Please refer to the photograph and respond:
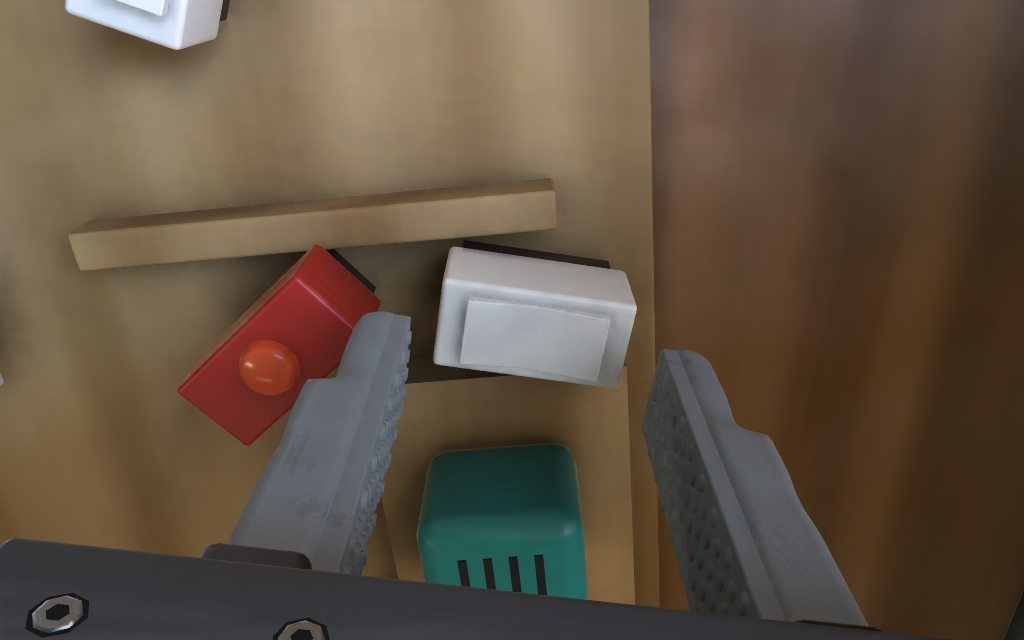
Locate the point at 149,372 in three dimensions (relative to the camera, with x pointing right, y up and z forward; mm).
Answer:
(-103, -15, 220)

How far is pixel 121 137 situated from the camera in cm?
19.2

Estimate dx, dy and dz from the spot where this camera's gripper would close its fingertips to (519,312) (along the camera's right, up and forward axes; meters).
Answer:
(-0.002, 0.013, 0.008)

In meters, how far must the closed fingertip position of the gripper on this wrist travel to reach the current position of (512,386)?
0.040

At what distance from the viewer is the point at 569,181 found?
0.644 feet

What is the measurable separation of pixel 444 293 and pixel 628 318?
4.2cm

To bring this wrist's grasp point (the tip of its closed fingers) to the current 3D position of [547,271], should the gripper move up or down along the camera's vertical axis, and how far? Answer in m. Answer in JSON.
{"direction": "up", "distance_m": 0.023}

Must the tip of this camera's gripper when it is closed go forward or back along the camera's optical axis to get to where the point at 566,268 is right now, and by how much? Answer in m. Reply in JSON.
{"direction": "forward", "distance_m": 0.024}

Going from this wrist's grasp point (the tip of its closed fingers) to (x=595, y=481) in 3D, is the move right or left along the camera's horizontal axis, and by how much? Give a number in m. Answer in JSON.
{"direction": "right", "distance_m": 0.019}

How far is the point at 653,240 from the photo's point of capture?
0.211 metres

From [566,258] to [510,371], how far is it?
0.037 meters

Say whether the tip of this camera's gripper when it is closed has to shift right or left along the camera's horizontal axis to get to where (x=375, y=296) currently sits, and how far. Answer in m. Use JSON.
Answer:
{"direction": "left", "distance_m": 0.038}

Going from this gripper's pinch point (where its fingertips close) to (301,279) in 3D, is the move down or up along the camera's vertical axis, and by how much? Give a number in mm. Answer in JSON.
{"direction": "up", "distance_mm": 20}

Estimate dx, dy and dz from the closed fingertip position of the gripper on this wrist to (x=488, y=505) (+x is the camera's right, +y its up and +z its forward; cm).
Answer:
(-0.9, -3.3, 2.1)

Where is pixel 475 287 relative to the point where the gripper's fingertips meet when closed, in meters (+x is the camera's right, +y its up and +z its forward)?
(-0.012, 0.018, 0.008)

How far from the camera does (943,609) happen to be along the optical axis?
26.9 centimetres

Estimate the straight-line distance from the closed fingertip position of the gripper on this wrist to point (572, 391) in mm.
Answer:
42

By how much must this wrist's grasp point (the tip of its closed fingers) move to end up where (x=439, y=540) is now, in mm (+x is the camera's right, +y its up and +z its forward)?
(-21, -40, 16)

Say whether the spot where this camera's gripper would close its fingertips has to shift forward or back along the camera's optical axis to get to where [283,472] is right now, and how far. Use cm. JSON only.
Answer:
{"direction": "back", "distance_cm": 5.7}

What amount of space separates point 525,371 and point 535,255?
0.110 feet
